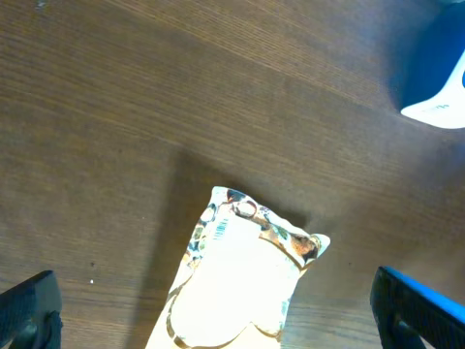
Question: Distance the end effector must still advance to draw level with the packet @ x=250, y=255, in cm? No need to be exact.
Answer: Approximately 17 cm.

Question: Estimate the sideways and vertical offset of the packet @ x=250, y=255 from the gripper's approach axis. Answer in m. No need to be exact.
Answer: Shift 0.03 m right and 0.13 m down.

